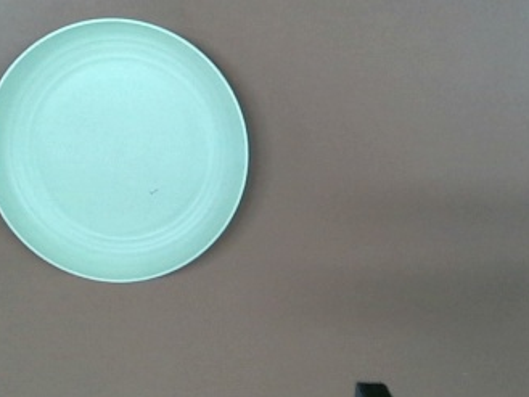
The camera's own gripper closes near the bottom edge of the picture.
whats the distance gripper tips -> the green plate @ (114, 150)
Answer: Roughly 39.6 cm
